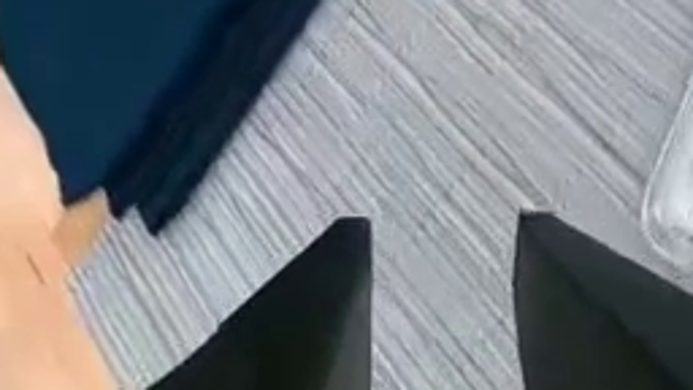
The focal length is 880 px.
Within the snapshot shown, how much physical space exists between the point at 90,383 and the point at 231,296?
68 millimetres

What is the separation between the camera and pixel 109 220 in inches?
11.33

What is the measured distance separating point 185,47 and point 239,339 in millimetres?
191

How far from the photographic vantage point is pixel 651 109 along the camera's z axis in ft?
0.61

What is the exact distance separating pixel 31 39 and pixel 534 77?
7.24 inches

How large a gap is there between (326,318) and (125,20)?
21.0cm

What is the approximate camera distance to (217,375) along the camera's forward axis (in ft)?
0.22

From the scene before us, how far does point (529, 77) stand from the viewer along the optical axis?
0.666 feet

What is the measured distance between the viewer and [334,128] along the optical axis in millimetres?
235

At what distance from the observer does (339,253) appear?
92 mm

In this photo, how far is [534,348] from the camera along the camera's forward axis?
9.6cm

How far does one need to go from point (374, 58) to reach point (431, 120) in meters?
0.03

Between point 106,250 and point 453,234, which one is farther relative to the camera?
point 106,250

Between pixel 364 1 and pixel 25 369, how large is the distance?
0.18 m

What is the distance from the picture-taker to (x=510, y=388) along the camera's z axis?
20.4 cm

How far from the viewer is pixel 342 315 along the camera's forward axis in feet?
0.25

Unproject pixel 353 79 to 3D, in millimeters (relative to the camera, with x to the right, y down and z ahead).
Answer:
(2, -31, 232)

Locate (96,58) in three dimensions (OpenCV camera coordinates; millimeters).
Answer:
(-79, -43, 273)

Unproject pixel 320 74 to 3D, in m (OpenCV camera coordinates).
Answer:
(-0.007, -0.033, 0.239)
